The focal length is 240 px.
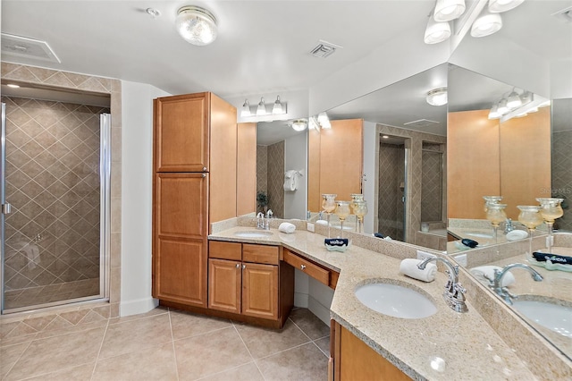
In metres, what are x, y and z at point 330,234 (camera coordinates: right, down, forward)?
(0.42, 0.42, 2.28)

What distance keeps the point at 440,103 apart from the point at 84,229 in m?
3.93

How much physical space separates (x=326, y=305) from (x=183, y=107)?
2452mm

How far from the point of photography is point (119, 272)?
7.98 ft

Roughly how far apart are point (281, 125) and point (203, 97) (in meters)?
0.87

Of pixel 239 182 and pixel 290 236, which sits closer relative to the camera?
pixel 290 236

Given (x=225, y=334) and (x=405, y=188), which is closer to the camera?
(x=405, y=188)

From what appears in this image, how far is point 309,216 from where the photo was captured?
102 inches

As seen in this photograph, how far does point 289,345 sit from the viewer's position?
78.5 inches

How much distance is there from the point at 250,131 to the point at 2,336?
2.91 metres

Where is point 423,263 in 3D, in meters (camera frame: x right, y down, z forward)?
(0.62, 0.33, 1.07)

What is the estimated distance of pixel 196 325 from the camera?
2281mm

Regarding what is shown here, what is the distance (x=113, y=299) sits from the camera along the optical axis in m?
2.41

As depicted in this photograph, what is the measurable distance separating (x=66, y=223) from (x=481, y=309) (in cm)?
407

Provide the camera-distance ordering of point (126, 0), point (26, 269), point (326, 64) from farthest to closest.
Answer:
point (26, 269) > point (326, 64) > point (126, 0)

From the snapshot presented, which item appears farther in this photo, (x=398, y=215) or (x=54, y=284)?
(x=54, y=284)

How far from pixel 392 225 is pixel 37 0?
8.76 feet

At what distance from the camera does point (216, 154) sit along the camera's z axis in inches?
97.9

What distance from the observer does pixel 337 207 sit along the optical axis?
212 centimetres

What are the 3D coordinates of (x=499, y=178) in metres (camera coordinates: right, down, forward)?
(0.85, -0.05, 0.95)

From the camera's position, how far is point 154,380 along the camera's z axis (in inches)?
63.3

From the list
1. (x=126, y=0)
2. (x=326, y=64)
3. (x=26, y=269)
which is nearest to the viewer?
(x=126, y=0)

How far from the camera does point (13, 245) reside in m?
2.67
